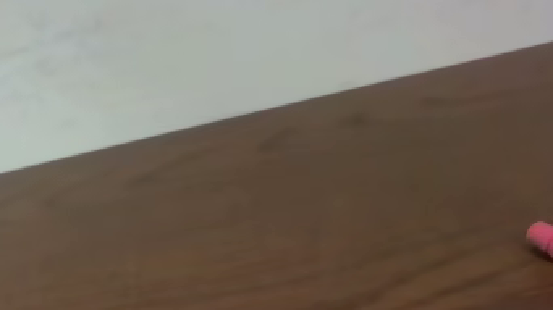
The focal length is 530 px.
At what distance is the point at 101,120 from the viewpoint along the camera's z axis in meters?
0.596

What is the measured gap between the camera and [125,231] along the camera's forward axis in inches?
17.59

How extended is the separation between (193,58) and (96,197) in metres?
0.184

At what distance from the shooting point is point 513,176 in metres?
0.414

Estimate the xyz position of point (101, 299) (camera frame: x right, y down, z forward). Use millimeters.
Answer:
(-131, 108, 372)

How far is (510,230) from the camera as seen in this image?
0.363 meters

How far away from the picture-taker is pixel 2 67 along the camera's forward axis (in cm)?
55.6

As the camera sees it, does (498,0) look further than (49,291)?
Yes

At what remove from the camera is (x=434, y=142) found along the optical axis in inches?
18.81

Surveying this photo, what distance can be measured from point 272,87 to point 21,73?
0.924 ft

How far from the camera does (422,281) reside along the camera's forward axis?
0.335 meters

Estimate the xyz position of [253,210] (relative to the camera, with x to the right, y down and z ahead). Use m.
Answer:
(-0.021, 0.047, 0.439)

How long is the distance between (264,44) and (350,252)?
283 millimetres

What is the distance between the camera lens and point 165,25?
554 millimetres

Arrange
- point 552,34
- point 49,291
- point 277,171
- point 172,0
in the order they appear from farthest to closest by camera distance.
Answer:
point 552,34
point 172,0
point 277,171
point 49,291

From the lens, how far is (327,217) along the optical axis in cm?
41.3

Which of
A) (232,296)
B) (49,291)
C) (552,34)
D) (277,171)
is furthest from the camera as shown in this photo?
(552,34)

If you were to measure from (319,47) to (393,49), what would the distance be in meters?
0.079

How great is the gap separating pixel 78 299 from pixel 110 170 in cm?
21.0

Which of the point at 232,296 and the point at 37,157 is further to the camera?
the point at 37,157

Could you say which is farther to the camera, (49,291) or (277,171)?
(277,171)

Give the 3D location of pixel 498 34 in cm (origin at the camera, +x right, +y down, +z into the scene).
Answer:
(22.9, -12.4, 59.7)

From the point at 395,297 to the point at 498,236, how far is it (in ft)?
0.281
